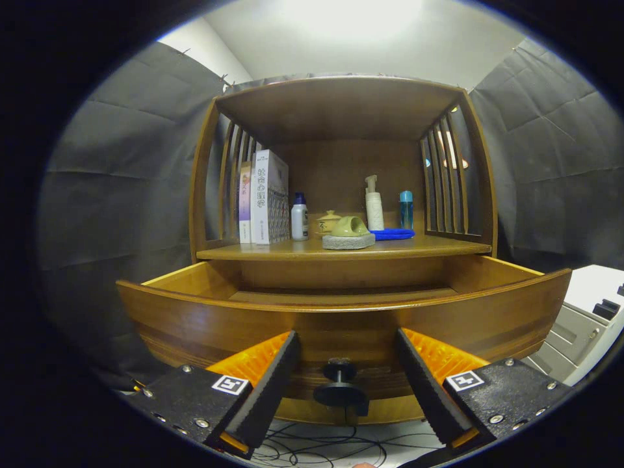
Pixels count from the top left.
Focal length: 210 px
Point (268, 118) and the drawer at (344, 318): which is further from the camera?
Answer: point (268, 118)
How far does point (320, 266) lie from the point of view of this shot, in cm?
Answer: 49
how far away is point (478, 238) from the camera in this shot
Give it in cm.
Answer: 31
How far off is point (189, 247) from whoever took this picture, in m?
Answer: 0.86
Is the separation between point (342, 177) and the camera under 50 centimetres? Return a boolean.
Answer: false
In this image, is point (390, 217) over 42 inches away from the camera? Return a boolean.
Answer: false
